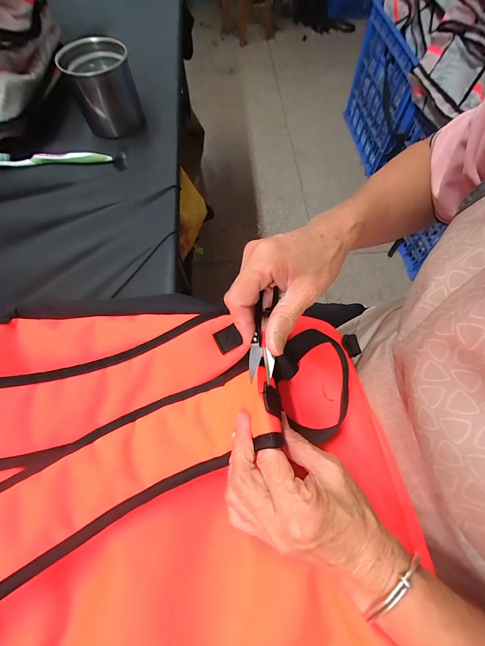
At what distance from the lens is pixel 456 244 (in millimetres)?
209

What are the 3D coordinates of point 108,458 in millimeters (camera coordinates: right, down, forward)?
(-119, 121, 249)

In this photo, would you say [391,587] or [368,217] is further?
[368,217]

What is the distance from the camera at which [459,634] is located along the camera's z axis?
0.168 metres

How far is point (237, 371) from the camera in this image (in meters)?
0.295

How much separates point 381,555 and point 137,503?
0.186 metres

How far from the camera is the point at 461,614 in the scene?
0.578ft

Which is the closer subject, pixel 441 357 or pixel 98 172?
pixel 441 357

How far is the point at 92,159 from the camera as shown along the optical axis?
451 millimetres

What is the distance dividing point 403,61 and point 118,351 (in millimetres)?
1728

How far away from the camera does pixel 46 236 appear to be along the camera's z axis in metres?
0.396

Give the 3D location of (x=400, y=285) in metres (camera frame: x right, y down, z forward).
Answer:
(0.703, -0.168, 1.242)

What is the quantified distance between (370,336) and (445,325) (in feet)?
0.664

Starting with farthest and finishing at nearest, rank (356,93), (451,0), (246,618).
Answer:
(356,93) > (451,0) > (246,618)

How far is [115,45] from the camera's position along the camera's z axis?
0.447 m

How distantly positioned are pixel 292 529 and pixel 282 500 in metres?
0.017

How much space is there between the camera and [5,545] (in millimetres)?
207

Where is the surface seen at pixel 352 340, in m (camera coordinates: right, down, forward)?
(0.132, 0.021, 0.335)

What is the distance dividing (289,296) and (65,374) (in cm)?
22.3

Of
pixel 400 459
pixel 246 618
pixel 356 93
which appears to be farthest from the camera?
pixel 356 93

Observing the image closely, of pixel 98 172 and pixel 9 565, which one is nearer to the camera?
pixel 9 565

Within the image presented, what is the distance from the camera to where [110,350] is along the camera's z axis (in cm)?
29.4

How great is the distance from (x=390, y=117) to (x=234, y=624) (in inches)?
68.53
